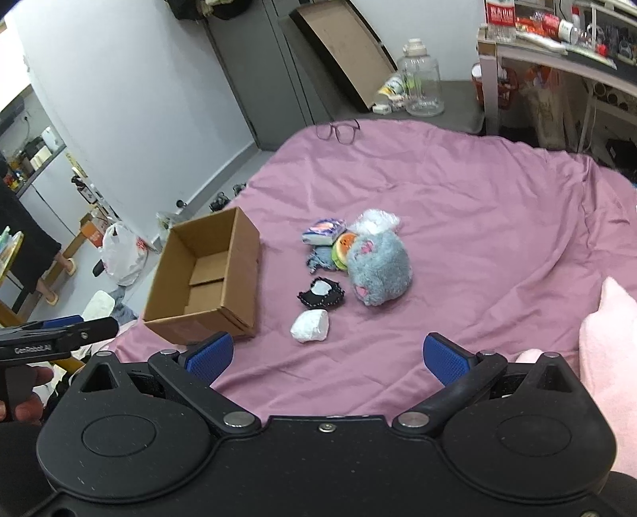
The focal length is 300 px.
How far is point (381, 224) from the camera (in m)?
0.443
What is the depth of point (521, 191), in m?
0.424
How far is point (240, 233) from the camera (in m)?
0.449
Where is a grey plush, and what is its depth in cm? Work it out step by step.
Location: (379, 268)
Edges: (349, 275), (408, 260)
Span in the image = sqrt((408 - 349)^2 + (275 - 260)^2) = 61 px
Actual span: about 7.8 cm
Depth = focal length * actual span / span in the image = 300 * 7.8 / 61 = 38.4 cm
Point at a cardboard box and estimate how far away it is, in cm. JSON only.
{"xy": [204, 284], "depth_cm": 51.0}
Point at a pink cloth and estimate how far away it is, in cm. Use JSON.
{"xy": [512, 234], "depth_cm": 38.7}
